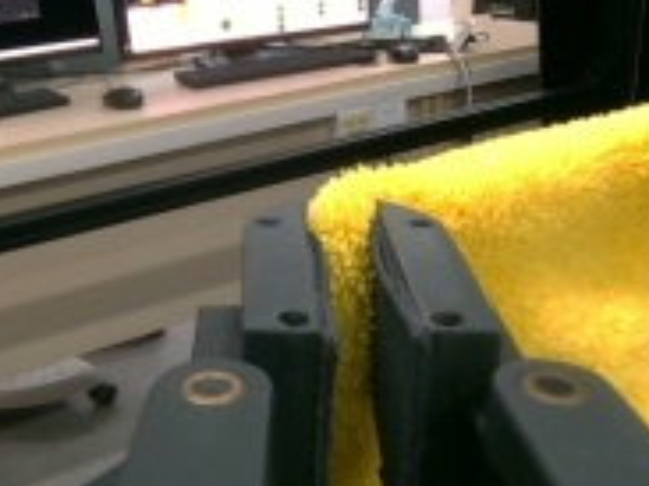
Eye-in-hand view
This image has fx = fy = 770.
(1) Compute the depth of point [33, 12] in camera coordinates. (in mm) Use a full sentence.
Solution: From the lens, point [33, 12] is about 1505 mm away.
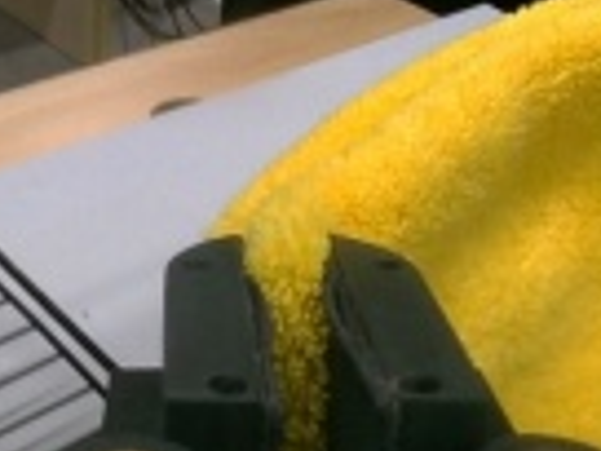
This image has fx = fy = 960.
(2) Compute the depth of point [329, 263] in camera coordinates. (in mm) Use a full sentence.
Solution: From the lens, point [329, 263] is about 103 mm away.
